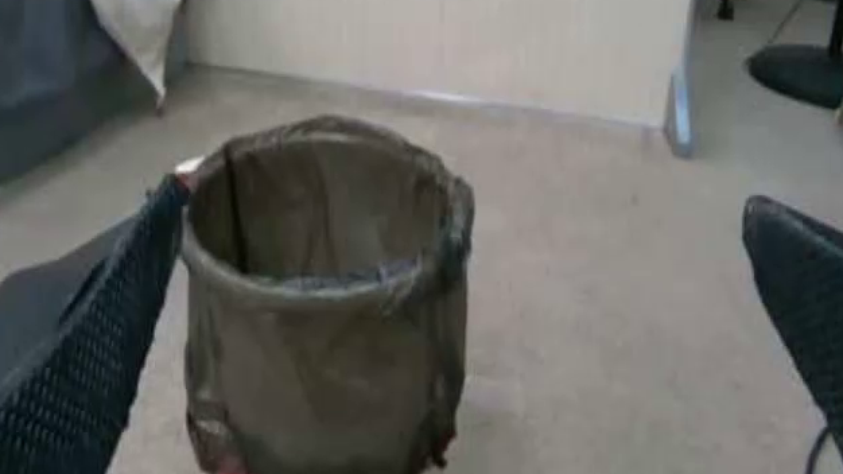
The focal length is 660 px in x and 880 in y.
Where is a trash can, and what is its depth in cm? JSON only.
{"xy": [327, 232], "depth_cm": 66.7}
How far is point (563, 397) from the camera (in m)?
0.78
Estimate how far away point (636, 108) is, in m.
1.46
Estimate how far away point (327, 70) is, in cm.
158.2
